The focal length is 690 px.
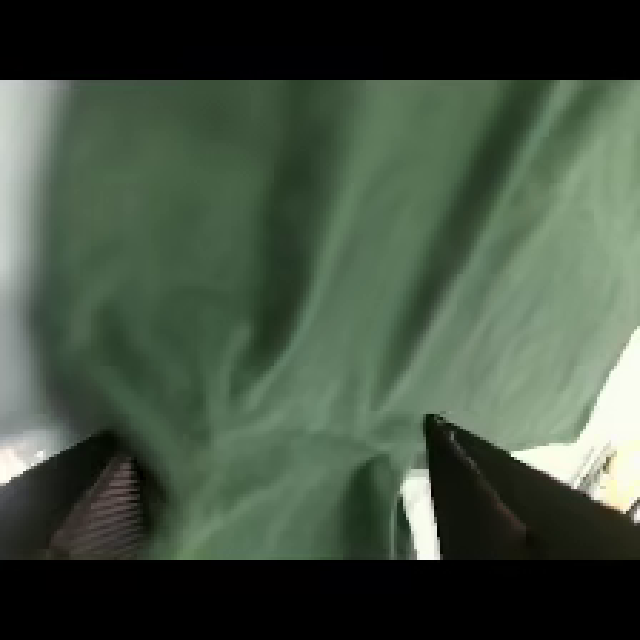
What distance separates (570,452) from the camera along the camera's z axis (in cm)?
59.8

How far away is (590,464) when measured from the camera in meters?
0.696

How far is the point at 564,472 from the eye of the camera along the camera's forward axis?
2.054 feet
